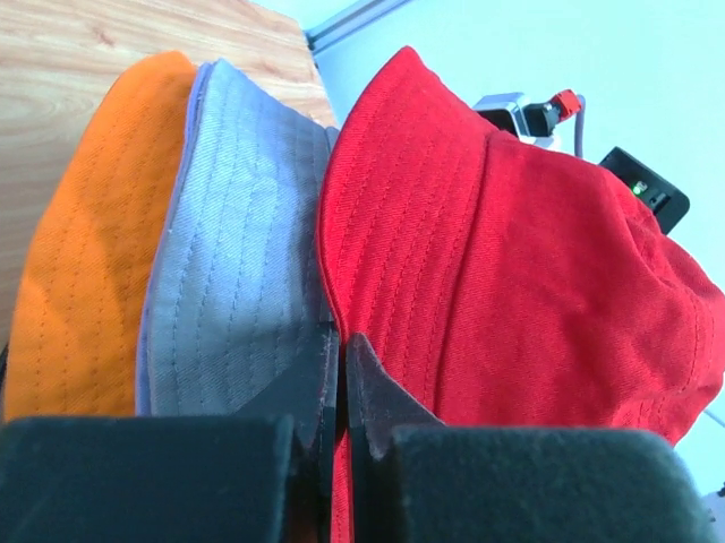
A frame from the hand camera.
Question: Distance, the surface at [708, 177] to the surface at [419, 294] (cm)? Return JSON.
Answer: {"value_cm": 70.4}

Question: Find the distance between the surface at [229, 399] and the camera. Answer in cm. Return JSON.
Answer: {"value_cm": 12.5}

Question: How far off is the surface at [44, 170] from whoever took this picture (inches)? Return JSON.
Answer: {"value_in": 11.7}

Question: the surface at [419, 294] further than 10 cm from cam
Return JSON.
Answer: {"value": true}

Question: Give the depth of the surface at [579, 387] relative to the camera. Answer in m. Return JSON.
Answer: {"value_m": 0.154}

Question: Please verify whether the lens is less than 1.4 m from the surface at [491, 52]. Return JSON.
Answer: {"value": true}

